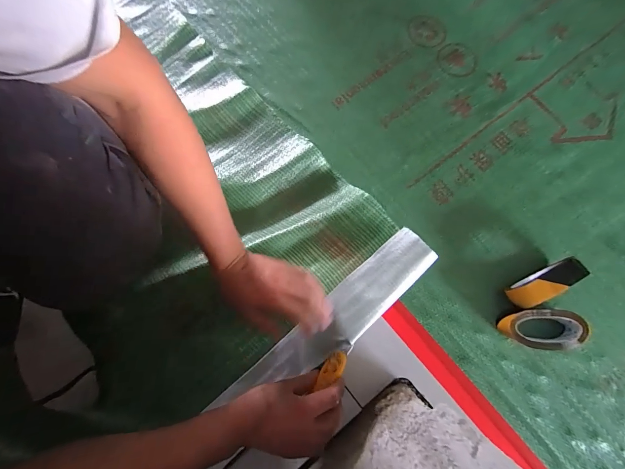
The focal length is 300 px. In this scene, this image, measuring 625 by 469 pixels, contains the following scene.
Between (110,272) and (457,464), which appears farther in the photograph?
(110,272)

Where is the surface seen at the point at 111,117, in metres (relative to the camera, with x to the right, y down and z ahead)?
(-0.208, -0.121, 0.309)

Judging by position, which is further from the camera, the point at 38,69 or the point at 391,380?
the point at 391,380

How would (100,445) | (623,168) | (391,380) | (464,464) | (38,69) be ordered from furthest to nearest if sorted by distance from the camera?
(623,168)
(391,380)
(100,445)
(464,464)
(38,69)

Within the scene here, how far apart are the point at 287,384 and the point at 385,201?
38.7 cm

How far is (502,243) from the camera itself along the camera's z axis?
0.58 metres

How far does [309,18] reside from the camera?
0.73 metres

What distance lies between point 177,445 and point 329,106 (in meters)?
0.65

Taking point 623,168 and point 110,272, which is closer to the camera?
point 110,272

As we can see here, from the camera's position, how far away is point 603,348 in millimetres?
562

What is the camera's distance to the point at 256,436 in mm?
392

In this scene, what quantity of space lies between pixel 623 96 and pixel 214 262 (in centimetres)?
95.5

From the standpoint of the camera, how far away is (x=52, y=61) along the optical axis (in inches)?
8.51

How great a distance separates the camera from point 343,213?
22.14 inches

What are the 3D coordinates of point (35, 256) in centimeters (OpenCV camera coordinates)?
(-41.8, 3.3, 44.8)

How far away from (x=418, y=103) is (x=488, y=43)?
0.804ft

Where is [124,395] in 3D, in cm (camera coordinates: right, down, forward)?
(-34.5, 29.5, 54.5)

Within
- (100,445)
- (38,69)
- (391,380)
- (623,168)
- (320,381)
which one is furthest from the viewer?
(623,168)

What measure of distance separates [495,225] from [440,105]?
0.951ft

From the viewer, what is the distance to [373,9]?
0.74 metres

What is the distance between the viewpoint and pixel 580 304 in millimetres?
567

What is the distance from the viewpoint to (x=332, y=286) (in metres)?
0.54

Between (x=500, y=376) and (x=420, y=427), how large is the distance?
10.26 inches
